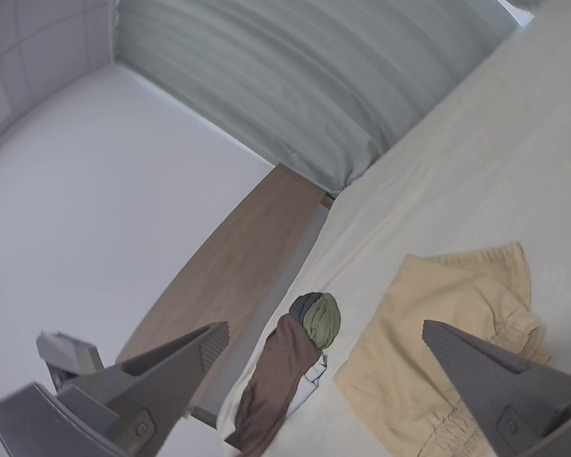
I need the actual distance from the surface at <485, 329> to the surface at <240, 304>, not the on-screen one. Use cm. 97.3cm
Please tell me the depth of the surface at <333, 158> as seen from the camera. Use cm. 125.0cm
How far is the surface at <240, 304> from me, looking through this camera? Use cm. 98.8cm
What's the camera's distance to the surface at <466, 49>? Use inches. 19.0in
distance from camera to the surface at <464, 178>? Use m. 0.318m
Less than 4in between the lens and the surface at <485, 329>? no
